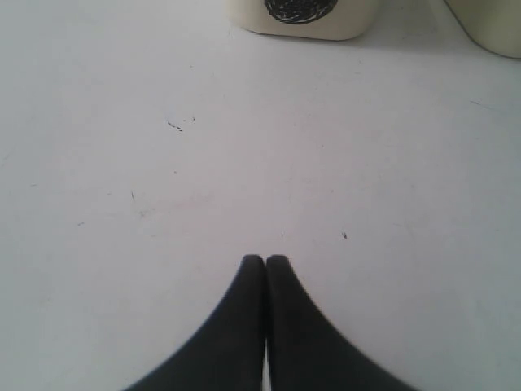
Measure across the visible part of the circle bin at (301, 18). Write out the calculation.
Actual span ≈ 14.2 cm
Edge pixels: (231, 19), (373, 19)
Apparent span = 373 - 231 = 142 px
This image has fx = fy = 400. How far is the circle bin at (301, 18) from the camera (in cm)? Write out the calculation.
Distance = focal length × actual span / apparent span = 400 × 14.2 / 142 = 40.0 cm
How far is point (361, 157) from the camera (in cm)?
30.4
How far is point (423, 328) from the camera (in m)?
0.22
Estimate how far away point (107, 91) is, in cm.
32.5
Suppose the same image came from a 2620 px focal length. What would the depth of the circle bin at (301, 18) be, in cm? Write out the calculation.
Distance = focal length × actual span / apparent span = 2620 × 14.2 / 142 = 262.0 cm
